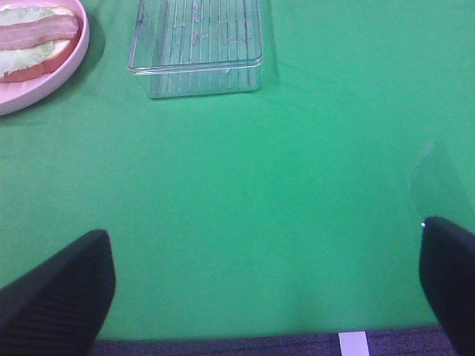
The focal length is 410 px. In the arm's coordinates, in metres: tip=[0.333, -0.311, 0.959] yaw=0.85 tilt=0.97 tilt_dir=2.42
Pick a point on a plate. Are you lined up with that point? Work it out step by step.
Plate: pixel (17, 94)
Spot straight below the gripper: below the picture
Offset right in the picture ≈ -0.232 m
Offset up in the picture ≈ 0.231 m
Picture right, in the arm's axes = (cos(yaw), sin(yaw)) = (cos(0.85), sin(0.85)) = (0.660, 0.751)
Picture up, in the arm's axes = (-sin(yaw), cos(yaw)) = (-0.751, 0.660)
Move = offset right × picture right + offset up × picture up = -0.232 × (0.660, 0.751) + 0.231 × (-0.751, 0.660) = (-0.327, -0.022) m
New position = tip + move = (0.333, -0.311) + (-0.327, -0.022) = (0.006, -0.333) m
Length of the move = √((-0.327)² + (-0.022)²) = 0.328 m
Lined up (within 0.02 m)? 0.328 ≥ 0.02, so no
